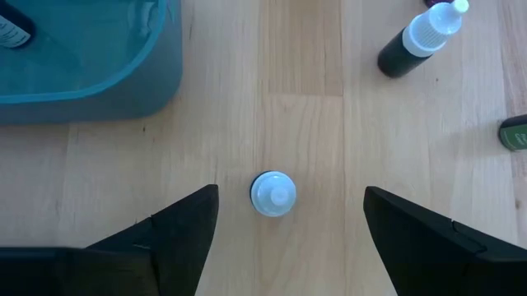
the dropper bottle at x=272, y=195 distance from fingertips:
18 mm
